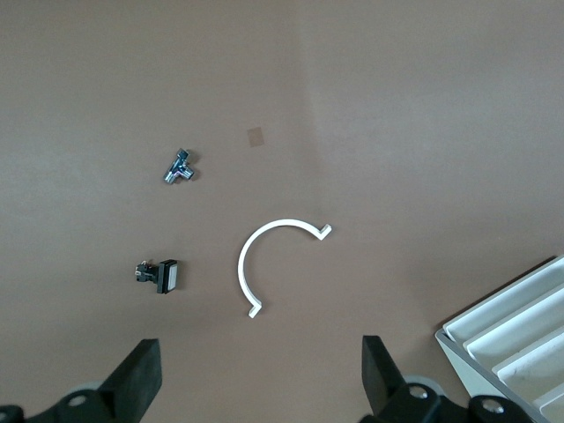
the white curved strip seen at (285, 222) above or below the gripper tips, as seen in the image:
above
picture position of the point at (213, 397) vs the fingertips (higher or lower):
lower
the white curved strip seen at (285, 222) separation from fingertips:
40.3 cm
